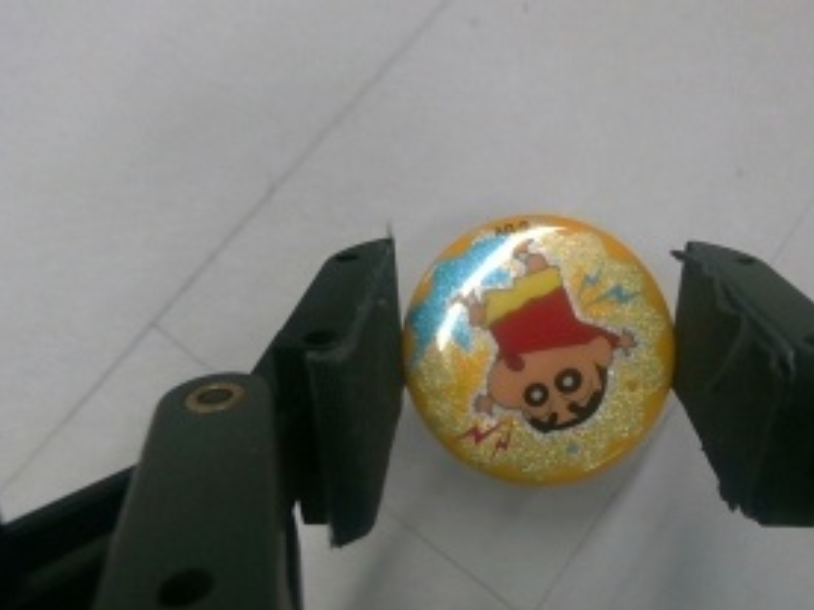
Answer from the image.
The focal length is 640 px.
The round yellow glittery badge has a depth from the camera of 0.09 metres.
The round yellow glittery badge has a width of 0.04 metres.
